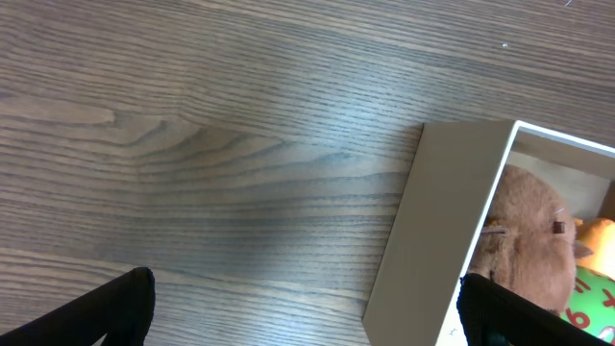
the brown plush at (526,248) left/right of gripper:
right
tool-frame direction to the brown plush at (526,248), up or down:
down
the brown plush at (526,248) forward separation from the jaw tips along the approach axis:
6.4 centimeters
